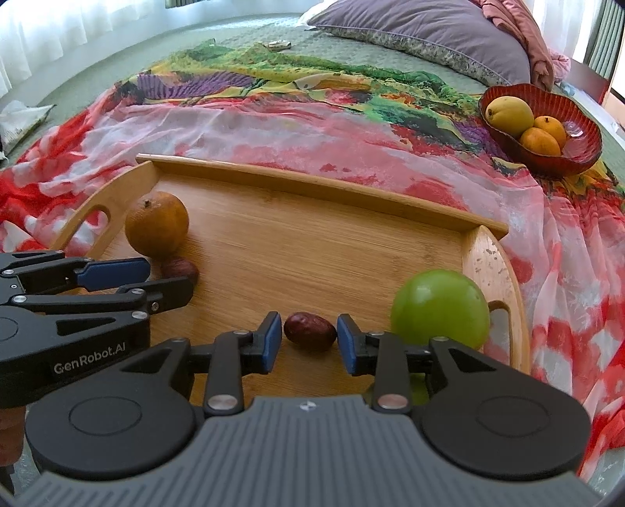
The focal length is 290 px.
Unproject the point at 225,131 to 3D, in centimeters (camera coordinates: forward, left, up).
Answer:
(32.3, 10.1, 14.2)

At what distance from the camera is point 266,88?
1.353 ft

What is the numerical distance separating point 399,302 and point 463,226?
113mm

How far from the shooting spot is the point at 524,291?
19.3cm

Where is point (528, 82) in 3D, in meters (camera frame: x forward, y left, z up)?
(0.482, -0.549, 0.417)

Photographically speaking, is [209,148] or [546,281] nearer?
[546,281]

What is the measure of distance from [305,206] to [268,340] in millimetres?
154

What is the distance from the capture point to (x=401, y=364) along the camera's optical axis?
75 mm

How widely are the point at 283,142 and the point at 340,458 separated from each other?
0.313m

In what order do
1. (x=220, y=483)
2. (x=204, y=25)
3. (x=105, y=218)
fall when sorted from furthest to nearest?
(x=204, y=25), (x=105, y=218), (x=220, y=483)

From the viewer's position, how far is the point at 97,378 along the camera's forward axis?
5.5cm

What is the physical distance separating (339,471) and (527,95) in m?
0.571

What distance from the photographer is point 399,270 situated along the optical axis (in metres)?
0.204

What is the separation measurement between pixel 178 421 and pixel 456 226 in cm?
23.5

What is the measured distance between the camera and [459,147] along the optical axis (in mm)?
309

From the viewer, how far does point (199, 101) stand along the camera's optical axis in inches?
15.65

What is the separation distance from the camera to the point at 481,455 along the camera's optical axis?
0.036m

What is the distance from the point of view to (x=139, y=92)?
407 millimetres

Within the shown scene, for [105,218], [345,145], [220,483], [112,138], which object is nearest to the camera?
[220,483]

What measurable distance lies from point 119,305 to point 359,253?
0.162 metres

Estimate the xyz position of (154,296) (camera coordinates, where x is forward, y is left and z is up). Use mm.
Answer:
(141, 84, -26)

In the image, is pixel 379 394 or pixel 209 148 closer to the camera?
pixel 379 394

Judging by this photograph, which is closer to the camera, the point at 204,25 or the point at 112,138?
the point at 112,138
